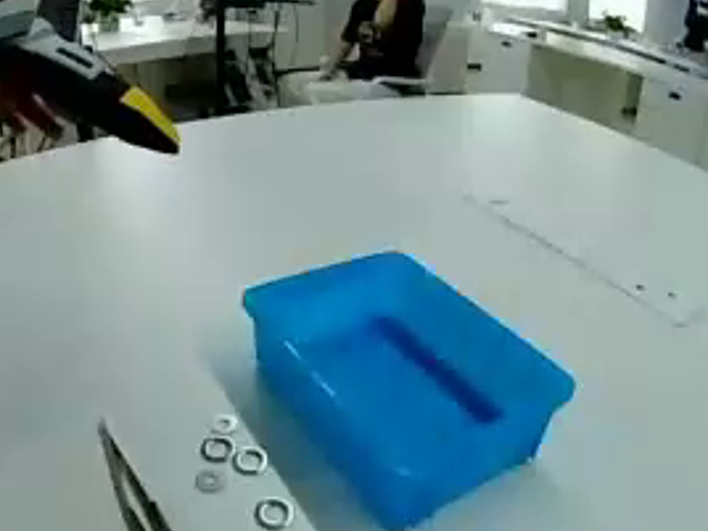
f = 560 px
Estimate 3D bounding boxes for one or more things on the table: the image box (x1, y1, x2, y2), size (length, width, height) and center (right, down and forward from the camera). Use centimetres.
blue plastic bin: [243, 254, 573, 531], [17.4, 13.0, 5.5], [2.6, 6.1, 31.5] cm

